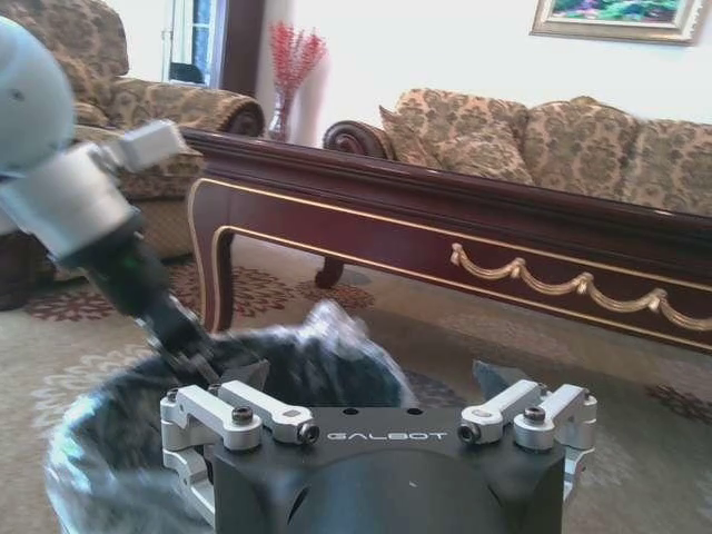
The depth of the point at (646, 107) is 235 centimetres.
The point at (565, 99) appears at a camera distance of 249 centimetres.
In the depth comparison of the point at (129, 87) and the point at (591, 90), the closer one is the point at (129, 87).
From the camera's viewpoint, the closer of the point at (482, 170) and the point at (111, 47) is the point at (111, 47).
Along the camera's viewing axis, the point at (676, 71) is 228 centimetres out.
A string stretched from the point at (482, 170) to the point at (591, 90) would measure 94 centimetres.
